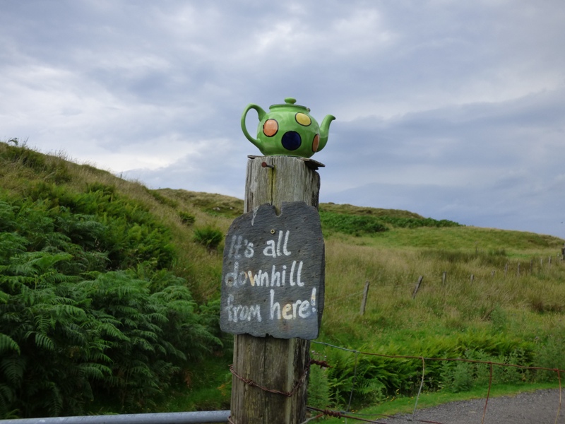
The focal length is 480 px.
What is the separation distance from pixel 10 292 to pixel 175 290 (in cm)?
274

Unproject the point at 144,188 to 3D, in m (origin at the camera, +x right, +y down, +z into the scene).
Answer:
(-5.63, -0.97, 19.52)

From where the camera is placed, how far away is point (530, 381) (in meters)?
8.97

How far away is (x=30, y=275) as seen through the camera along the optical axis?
5.52 m

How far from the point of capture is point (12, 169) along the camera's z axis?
1255 centimetres

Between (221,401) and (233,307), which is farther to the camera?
(221,401)

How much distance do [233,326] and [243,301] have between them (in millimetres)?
146

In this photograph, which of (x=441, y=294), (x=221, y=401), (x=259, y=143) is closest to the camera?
(x=259, y=143)

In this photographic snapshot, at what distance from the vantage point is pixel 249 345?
248 cm

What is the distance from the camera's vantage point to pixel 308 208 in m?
2.39

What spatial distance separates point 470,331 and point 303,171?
9.51 meters

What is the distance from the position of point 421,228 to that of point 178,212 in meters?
29.3

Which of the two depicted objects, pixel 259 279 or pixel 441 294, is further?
pixel 441 294

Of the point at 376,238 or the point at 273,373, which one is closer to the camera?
the point at 273,373

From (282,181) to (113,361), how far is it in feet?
13.6

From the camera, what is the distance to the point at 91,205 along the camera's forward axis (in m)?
11.0

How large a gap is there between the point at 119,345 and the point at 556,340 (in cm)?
887

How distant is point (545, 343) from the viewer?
10.3m

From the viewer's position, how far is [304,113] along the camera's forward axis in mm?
3240

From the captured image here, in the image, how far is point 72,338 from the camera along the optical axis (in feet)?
16.2

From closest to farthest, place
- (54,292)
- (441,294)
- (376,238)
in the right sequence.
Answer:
(54,292), (441,294), (376,238)

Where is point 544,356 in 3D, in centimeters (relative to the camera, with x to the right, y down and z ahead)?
(500, 276, 913)

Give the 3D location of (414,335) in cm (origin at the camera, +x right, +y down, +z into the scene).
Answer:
(301, 280, 1087)
